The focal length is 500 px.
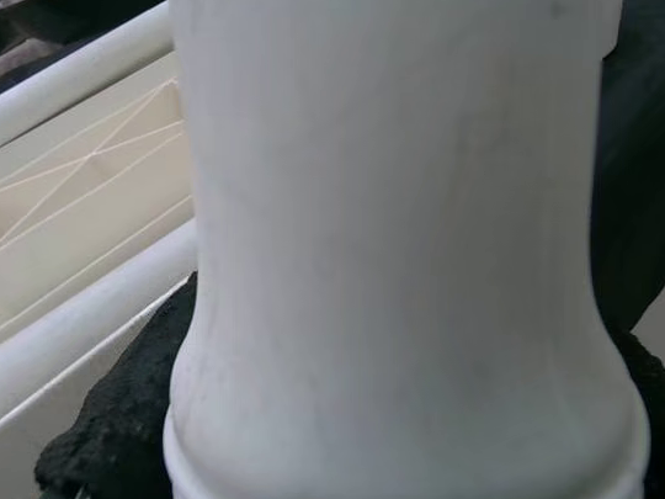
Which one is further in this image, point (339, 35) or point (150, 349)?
point (150, 349)

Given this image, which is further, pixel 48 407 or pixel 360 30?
pixel 48 407

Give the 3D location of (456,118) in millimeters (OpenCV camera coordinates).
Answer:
(13, -14, 53)

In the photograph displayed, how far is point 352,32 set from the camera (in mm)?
51

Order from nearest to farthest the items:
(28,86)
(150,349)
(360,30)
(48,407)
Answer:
(360,30), (150,349), (48,407), (28,86)

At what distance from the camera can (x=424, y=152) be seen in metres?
0.054

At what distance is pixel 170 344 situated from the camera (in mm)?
72

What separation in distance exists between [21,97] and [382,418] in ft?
1.295

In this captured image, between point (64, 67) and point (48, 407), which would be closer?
point (48, 407)

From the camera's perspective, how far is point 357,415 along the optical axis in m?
0.058

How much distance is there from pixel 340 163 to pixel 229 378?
3.0cm

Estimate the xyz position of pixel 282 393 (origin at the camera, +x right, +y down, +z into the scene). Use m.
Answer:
(-0.006, 0.017, 0.060)

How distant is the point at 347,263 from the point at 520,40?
0.099 ft

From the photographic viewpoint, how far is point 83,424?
6.2 centimetres

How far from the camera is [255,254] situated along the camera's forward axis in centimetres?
6.1

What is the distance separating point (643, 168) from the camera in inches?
7.24

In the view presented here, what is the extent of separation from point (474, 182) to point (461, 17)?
0.017 meters

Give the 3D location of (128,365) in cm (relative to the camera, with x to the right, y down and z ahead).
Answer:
(-2.8, 1.6, 6.9)

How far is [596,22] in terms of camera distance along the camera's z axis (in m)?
0.060

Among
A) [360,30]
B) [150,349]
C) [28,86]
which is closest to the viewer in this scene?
[360,30]

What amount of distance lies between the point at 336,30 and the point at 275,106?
0.010 meters

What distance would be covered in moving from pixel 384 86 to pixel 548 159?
0.023 metres

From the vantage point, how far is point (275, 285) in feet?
0.199
